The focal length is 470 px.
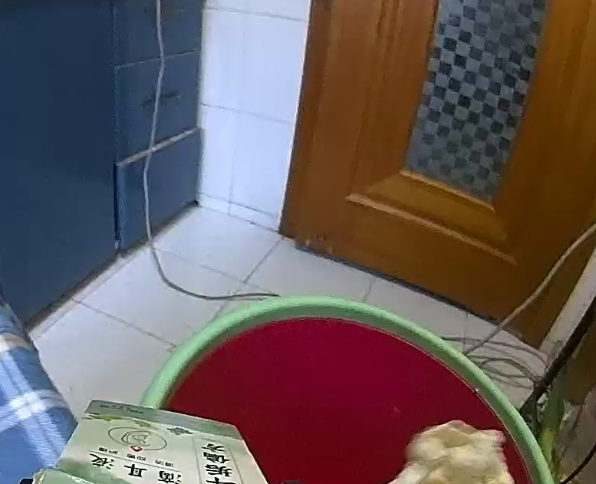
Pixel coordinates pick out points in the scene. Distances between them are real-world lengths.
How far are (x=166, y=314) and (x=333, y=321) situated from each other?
814mm

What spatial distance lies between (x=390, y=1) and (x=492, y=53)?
0.255 m

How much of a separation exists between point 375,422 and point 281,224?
1.096 metres

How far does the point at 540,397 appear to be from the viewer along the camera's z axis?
24.19 inches

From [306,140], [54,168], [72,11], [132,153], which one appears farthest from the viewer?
[306,140]

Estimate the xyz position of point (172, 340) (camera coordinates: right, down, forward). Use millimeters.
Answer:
(-273, 212, 983)

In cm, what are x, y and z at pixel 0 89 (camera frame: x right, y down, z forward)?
(-45.6, -28.5, 64.5)

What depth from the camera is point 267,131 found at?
1.328 m

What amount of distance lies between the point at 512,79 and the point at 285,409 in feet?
3.332

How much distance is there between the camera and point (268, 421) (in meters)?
0.336

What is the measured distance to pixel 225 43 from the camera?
1.230 m

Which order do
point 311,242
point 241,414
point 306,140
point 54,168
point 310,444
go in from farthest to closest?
point 311,242 > point 306,140 > point 54,168 > point 310,444 > point 241,414

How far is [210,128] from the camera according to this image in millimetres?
1367

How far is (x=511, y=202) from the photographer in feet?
3.753

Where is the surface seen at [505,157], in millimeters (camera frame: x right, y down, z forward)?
(529, -237, 1108)

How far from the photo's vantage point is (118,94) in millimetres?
959

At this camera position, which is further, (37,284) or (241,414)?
(37,284)

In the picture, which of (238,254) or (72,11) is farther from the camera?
(238,254)

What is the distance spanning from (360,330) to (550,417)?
1.482ft

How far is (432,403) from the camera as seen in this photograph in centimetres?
31.6

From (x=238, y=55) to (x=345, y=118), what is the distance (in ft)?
1.120

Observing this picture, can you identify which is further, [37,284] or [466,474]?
[37,284]

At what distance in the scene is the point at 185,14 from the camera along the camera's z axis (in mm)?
1102
